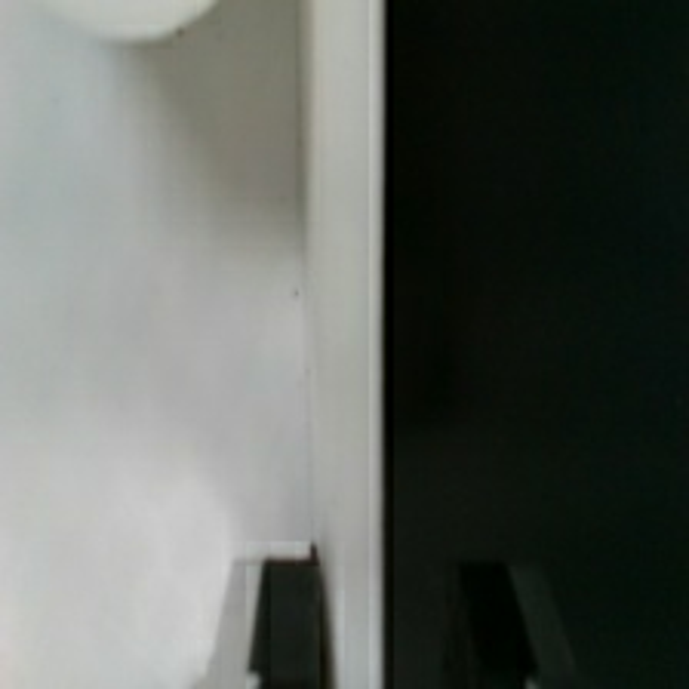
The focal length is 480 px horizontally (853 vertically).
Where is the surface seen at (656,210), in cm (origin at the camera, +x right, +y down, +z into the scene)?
(6.1, -1.4, 9.7)

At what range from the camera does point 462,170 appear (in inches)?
3.44

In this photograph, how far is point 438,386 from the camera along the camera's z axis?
95 millimetres

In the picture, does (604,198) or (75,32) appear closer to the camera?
(75,32)

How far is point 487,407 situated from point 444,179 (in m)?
0.028

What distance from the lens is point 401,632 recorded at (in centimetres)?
10.5

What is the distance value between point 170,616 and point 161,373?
0.083 feet

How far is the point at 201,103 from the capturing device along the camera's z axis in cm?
7.6

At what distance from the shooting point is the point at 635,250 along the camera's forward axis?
0.098 m

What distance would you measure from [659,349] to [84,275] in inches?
4.40

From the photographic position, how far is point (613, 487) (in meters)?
0.109

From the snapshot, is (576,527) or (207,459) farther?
(576,527)

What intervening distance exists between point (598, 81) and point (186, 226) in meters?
0.074

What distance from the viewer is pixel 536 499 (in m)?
0.105

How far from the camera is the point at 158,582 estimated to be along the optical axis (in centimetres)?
8.8

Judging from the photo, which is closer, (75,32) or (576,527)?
(75,32)

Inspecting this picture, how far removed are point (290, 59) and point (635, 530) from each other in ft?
0.319

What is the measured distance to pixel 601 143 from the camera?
0.092 meters

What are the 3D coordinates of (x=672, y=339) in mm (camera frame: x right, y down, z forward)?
(69, 0, 104)

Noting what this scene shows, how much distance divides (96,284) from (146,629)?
1.42 inches

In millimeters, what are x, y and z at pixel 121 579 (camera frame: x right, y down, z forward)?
(-41, 24, 88)
